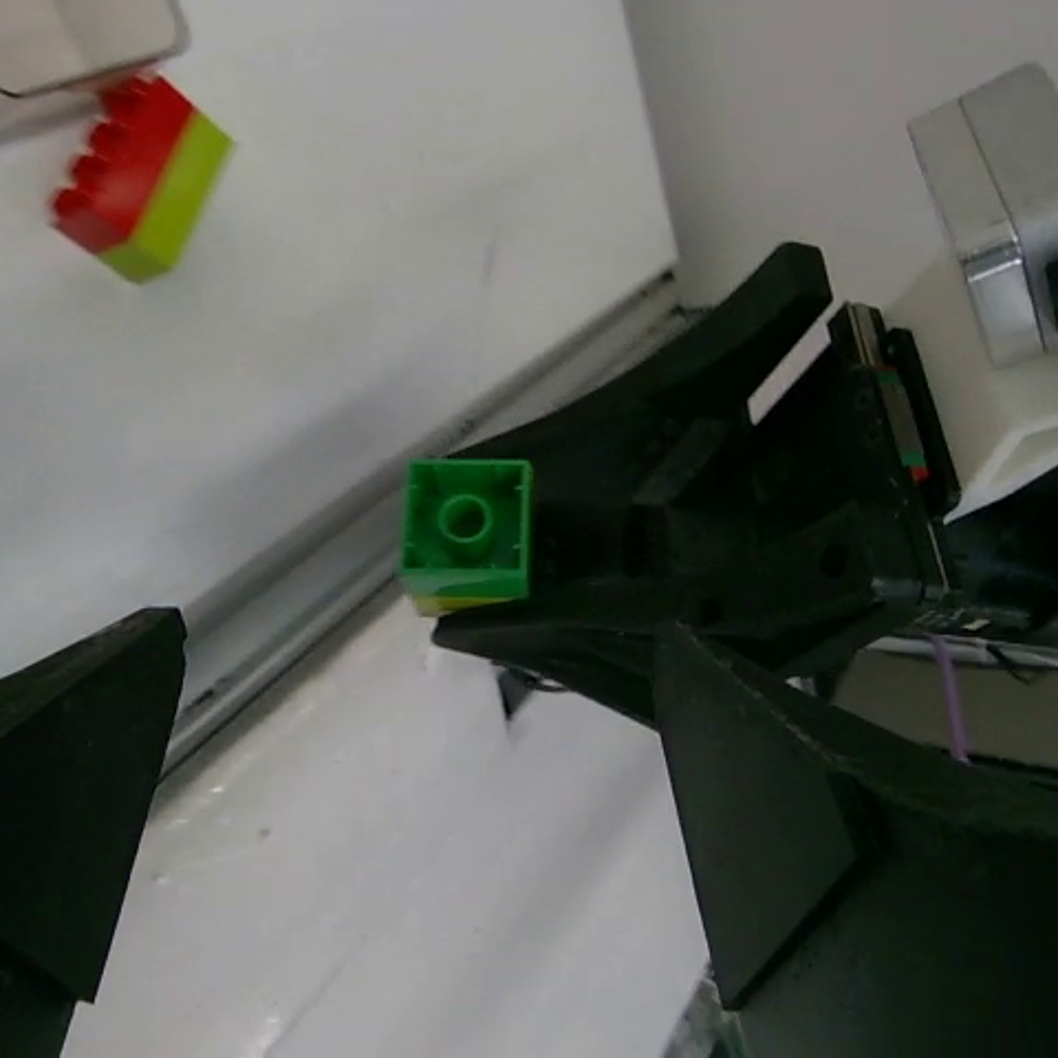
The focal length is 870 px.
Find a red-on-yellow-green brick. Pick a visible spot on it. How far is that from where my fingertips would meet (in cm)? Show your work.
Where the fingertips would meet: pixel (412, 634), depth ≈ 14.9 cm
Red-on-yellow-green brick: pixel (144, 179), depth ≈ 31.9 cm
Forward = object depth - fingertip depth = 31.9 - 14.9 = 17.0 cm
Right of the fingertips ≈ -10.6 cm
Down from the fingertips ≈ -14.9 cm
Total distance = √(forward² + right² + down²) = √(17.0² + (-10.6)² + (-14.9)²) = 25.0 cm
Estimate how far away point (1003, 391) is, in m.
0.173
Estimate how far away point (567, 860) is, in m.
0.604
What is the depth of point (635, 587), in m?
0.217
